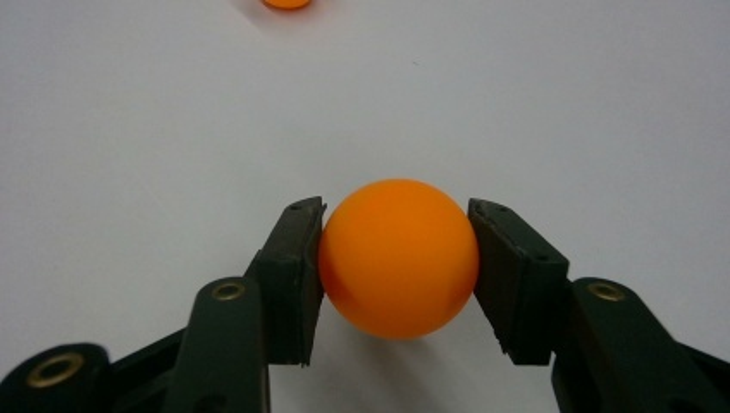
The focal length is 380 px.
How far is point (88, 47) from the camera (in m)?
0.18
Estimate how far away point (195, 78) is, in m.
0.18
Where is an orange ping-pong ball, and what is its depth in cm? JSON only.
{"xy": [398, 253], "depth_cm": 6.9}
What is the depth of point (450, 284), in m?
0.07
